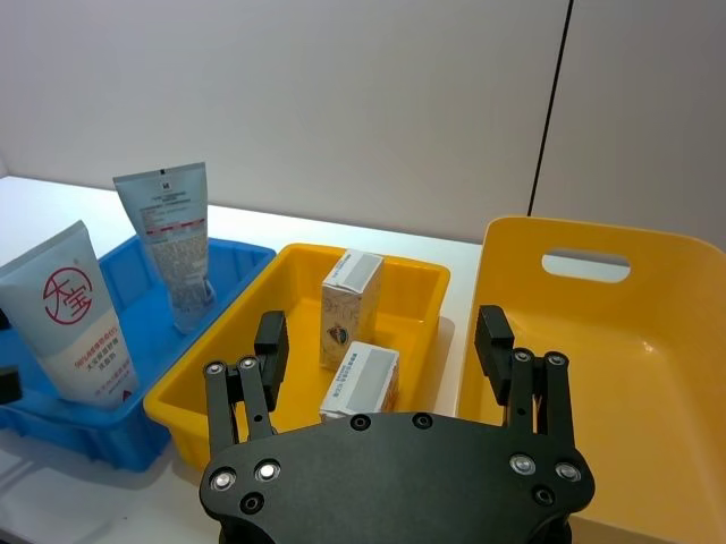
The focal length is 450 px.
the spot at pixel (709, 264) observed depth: 35.9 cm.
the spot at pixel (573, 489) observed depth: 10.5 cm.
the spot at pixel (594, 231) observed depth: 39.2 cm.
